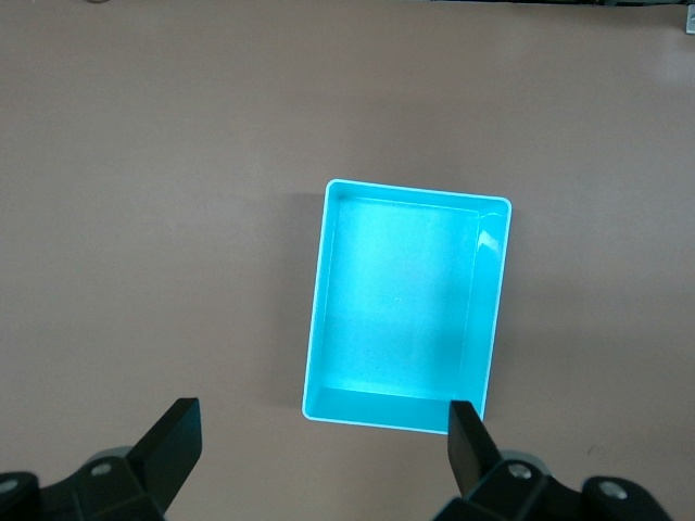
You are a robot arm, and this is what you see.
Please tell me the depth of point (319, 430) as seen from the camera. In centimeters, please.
66.3
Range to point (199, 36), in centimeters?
63.4
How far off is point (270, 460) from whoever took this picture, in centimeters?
66.7
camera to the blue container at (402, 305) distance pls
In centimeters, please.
65.2
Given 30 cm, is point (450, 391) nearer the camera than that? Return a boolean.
False
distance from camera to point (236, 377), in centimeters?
66.0
